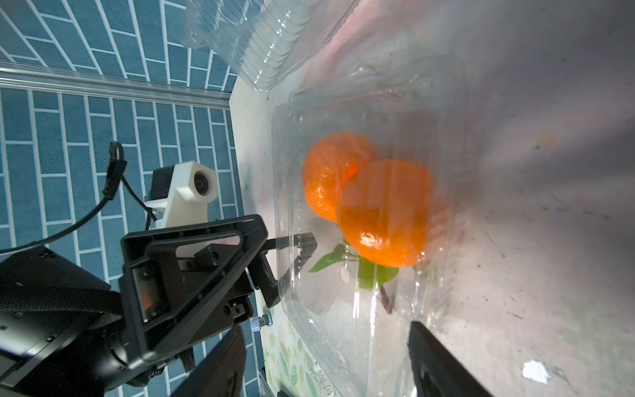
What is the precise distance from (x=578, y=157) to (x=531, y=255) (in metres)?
0.044

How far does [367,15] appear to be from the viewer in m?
0.176

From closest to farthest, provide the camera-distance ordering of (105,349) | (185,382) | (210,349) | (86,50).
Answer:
(185,382)
(105,349)
(86,50)
(210,349)

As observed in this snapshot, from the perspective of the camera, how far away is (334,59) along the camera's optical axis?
216mm

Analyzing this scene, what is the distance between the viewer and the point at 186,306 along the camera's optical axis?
12.4cm

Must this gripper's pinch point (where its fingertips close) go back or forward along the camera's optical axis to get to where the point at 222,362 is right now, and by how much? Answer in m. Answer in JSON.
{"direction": "back", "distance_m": 0.021}

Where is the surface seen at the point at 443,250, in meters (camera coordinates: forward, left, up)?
(0.144, -0.079, -0.027)

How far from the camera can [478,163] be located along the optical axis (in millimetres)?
123

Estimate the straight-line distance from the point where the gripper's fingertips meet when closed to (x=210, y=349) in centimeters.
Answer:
64.3

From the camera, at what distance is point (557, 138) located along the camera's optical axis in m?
0.097

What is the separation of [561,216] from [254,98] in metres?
0.441

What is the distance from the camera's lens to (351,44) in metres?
0.194

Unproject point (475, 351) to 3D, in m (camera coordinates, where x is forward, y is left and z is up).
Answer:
(0.134, -0.093, -0.082)

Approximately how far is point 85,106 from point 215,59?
0.304 meters

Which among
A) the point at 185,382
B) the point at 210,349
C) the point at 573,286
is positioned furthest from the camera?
the point at 210,349

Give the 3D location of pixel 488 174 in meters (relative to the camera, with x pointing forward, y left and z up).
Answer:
(0.120, -0.090, 0.015)

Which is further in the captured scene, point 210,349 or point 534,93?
point 210,349

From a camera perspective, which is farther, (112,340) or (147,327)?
(112,340)

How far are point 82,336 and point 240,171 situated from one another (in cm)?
43.8

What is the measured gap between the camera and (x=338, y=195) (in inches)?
5.68

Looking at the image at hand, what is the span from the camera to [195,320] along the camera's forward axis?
0.123 metres

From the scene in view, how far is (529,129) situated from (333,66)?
0.169 metres

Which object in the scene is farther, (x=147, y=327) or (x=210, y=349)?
(x=210, y=349)

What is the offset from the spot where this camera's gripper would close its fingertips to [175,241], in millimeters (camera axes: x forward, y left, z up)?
(37, 86, 30)

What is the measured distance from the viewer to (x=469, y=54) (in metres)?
0.121

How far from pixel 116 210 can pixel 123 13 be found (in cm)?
36.6

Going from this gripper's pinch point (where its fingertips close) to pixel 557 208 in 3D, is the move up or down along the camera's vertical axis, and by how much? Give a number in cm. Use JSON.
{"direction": "up", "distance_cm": 4.9}
